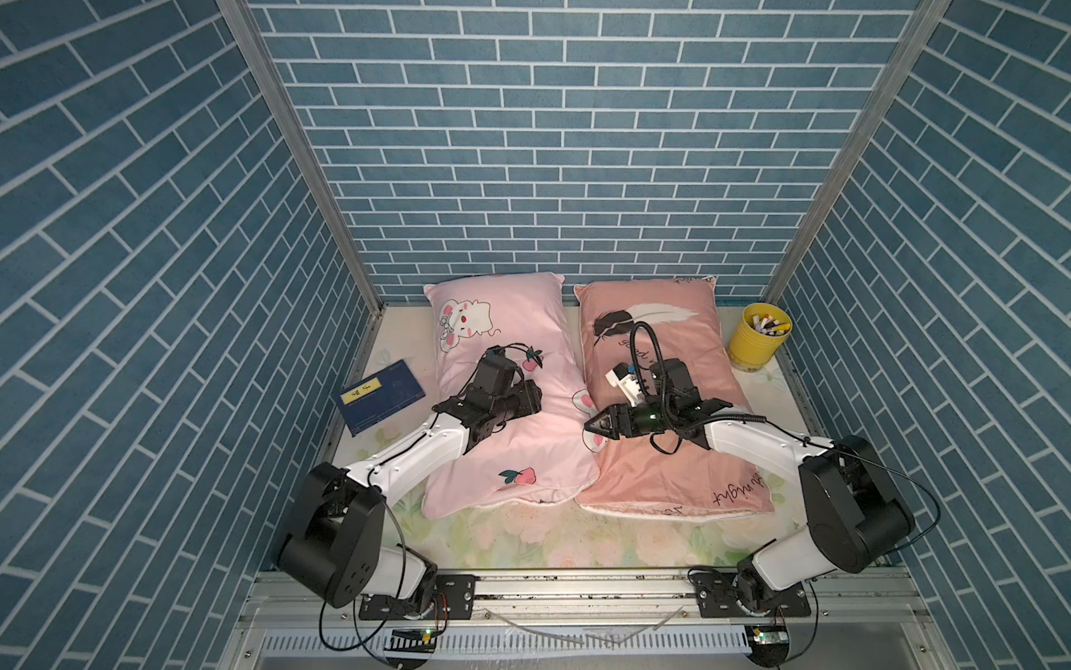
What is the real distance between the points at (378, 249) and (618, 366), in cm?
73.6
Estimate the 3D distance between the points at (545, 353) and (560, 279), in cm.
30.7
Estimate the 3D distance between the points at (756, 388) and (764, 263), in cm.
36.4
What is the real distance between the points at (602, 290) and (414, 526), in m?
0.759
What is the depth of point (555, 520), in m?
0.841
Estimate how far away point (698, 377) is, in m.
0.972
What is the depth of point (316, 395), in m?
0.975
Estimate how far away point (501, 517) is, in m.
0.850
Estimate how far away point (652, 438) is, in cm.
78.2
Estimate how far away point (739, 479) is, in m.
0.865
